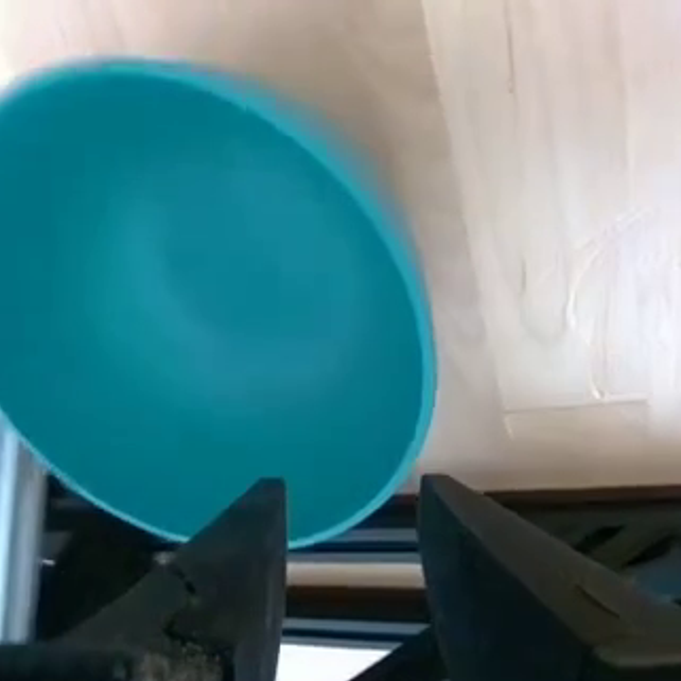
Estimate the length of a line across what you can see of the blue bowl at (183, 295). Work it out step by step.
Actual span ≈ 14.3 cm
Edges: (13, 90), (369, 511)
Span in the image = √((369 − 13)² + (511 − 90)²) = 551 px
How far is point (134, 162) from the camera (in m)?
0.217
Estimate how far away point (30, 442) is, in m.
0.232
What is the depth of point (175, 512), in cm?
23.3
